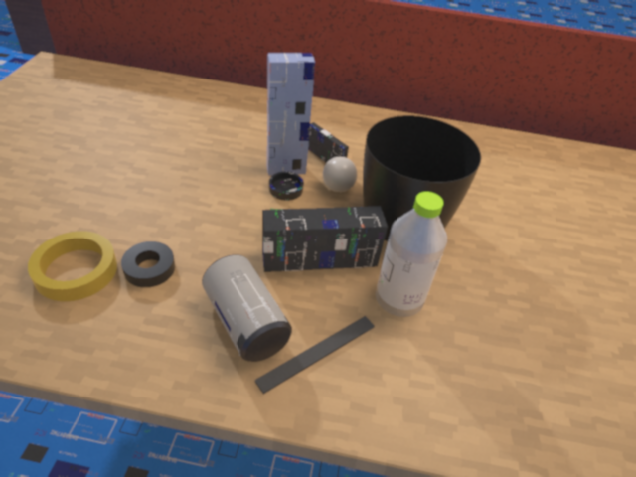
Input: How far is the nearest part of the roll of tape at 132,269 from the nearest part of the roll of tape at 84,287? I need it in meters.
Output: 0.009 m
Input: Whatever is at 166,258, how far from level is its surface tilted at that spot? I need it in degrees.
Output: 1°
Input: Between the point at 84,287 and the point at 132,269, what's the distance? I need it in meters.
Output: 0.060 m
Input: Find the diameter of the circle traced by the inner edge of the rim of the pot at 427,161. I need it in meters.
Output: 0.158 m
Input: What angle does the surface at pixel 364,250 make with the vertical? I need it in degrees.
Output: 0°
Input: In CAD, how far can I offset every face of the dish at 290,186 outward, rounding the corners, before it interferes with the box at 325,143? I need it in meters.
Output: 0.073 m
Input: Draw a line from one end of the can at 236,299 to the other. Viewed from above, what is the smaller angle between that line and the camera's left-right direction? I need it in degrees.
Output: 59°
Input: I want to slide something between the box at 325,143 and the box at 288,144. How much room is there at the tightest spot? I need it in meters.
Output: 0.034 m
